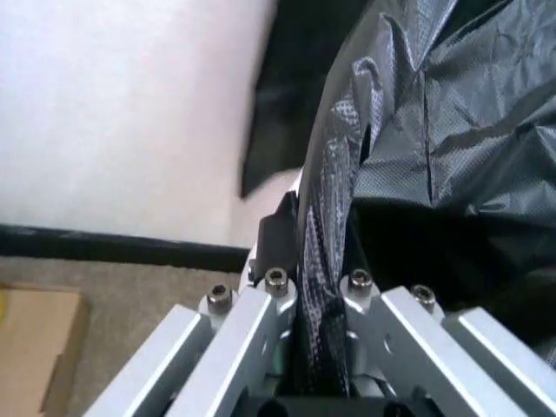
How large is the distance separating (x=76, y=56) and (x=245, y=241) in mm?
321

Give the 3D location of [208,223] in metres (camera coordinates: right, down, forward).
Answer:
(-0.117, 0.016, 0.485)

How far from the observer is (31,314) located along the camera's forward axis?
0.366 meters

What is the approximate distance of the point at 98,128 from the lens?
359 millimetres

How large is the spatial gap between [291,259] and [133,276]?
477 mm

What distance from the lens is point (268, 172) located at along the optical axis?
38.0 centimetres

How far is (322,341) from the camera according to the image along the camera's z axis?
85mm

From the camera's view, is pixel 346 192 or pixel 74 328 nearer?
pixel 346 192

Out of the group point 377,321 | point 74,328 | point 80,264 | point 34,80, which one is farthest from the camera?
point 80,264

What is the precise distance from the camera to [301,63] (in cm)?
30.9

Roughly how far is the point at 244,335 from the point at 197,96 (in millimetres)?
332

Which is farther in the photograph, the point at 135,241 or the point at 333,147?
the point at 135,241

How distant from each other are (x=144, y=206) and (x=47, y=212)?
0.458 feet

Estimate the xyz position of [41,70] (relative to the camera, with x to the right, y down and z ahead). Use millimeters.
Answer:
(-266, -119, 311)

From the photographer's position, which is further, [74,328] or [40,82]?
[74,328]

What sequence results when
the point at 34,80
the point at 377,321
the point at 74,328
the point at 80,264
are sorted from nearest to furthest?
the point at 377,321
the point at 34,80
the point at 74,328
the point at 80,264

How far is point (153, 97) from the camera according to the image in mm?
349

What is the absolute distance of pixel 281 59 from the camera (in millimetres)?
287

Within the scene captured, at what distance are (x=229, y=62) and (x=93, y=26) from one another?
146 millimetres

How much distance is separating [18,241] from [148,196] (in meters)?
0.211

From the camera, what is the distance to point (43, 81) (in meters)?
0.318

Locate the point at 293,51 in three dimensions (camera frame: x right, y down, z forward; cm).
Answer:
(1.7, -12.5, 29.1)

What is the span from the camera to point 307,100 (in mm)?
348
